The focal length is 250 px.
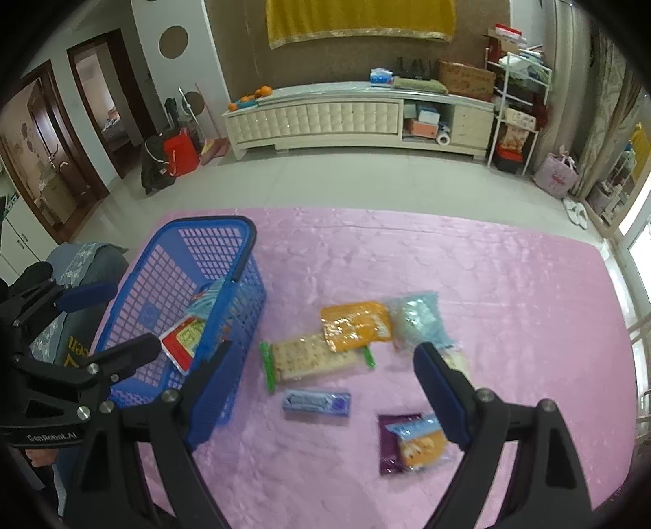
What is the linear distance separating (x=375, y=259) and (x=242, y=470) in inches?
14.28

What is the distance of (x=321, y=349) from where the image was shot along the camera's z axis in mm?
303

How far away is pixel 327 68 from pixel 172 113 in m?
1.26

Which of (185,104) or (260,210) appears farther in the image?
(185,104)

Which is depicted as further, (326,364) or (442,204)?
(442,204)

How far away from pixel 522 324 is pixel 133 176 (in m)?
3.17

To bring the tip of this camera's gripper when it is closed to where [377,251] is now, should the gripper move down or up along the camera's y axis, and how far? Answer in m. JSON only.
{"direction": "up", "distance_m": 0.078}

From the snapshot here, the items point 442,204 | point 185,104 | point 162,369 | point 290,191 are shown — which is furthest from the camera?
point 185,104

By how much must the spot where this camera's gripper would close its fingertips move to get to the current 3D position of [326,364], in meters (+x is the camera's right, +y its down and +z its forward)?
(-0.002, 0.071, 0.162)

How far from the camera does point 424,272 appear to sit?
366mm

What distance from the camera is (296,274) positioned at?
390mm

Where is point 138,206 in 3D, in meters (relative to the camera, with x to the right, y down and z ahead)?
(-1.526, -0.566, 1.526)

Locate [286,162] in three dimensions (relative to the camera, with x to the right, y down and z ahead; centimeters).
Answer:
(-25.7, -72.7, 145.2)

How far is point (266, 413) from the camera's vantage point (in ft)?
0.89

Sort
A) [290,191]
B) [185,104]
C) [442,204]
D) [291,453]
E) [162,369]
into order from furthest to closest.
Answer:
[185,104] > [290,191] > [442,204] > [162,369] > [291,453]

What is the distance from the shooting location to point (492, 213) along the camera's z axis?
1.04 meters

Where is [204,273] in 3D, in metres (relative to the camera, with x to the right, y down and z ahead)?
(-0.209, -0.006, 0.387)

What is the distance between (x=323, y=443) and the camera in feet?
0.81

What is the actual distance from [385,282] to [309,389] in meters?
0.19

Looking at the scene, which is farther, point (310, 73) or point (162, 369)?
point (310, 73)

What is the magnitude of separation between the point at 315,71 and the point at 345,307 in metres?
1.75

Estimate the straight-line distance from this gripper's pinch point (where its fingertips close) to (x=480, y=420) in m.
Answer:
0.09

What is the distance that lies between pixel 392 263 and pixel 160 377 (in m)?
0.41

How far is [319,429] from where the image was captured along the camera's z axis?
256 millimetres

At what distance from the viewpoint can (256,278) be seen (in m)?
0.33

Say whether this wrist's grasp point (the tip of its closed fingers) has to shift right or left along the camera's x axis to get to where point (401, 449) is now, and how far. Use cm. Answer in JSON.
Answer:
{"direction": "right", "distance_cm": 7.7}

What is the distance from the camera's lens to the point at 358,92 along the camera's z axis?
111.5 centimetres
